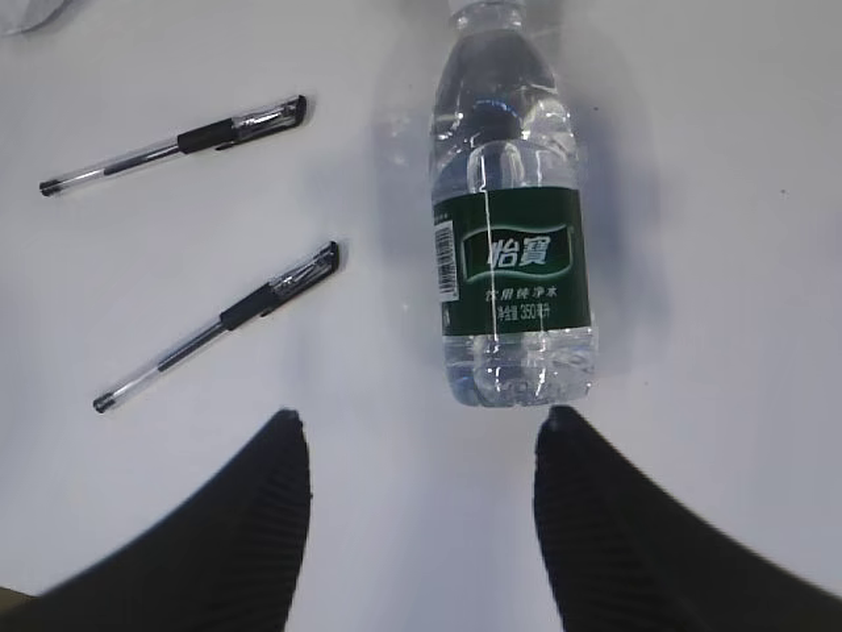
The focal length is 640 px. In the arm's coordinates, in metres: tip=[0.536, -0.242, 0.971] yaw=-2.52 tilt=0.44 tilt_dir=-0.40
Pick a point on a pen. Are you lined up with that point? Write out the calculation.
Pen: at (284, 115)
Where the gripper would land: (488, 344)
Gap right in the picture ≈ -0.106 m
Gap up in the picture ≈ 0.099 m
Picture right, in the arm's axes = (cos(yaw), sin(yaw)) = (cos(-2.52), sin(-2.52)) = (-0.813, -0.582)
Picture up, in the arm's axes = (-sin(yaw), cos(yaw)) = (0.582, -0.813)
Move = gap right × picture right + gap up × picture up = -0.106 × (-0.813, -0.582) + 0.099 × (0.582, -0.813) = (0.144, -0.019) m
New position = tip + move = (0.536, -0.242) + (0.144, -0.019) = (0.680, -0.261) m
Distance to move = √(0.144² + (-0.019)²) = 0.145 m
Lined up (within 0.02 m)? 0.145 ≥ 0.02, so no
